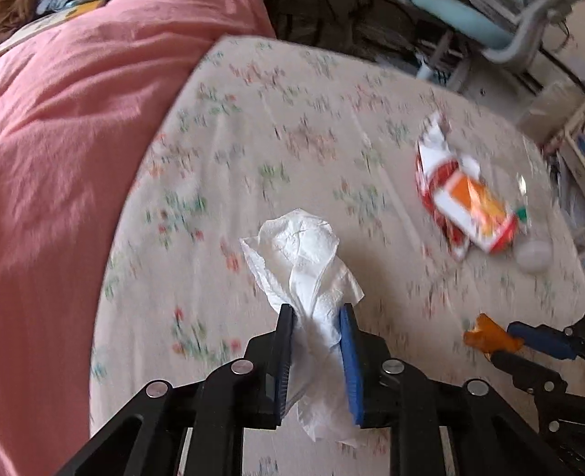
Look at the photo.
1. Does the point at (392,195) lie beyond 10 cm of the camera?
yes
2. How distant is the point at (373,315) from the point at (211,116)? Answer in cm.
Roughly 18.3 cm.
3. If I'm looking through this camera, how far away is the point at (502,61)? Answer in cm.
Its depth is about 43.0 cm.
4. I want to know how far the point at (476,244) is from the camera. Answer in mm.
194 mm.
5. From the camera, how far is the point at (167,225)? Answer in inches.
Roughly 6.0 in.
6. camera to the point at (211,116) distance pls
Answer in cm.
Looks like 20.1 cm.
